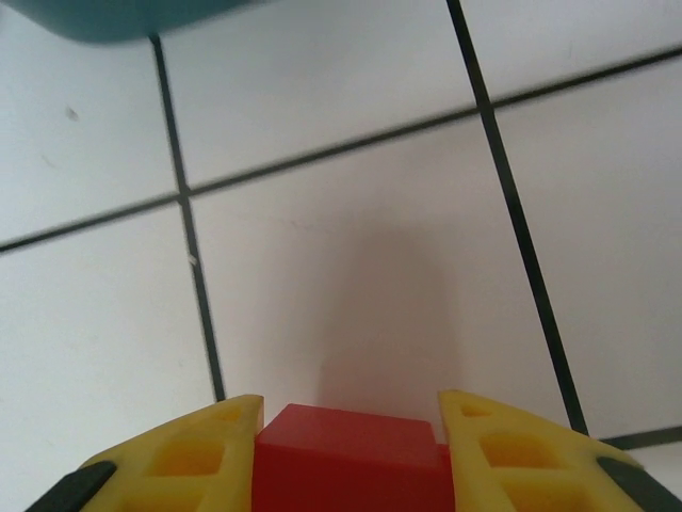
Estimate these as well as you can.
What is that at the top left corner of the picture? It is the edge of a smooth teal object, possibly a container.
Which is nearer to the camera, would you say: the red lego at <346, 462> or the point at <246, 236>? The red lego at <346, 462>
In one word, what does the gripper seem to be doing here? Holding
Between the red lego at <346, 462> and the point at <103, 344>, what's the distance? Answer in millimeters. 105 mm
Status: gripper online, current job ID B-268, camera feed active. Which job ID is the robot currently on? Job B-268
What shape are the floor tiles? Square or nearly square
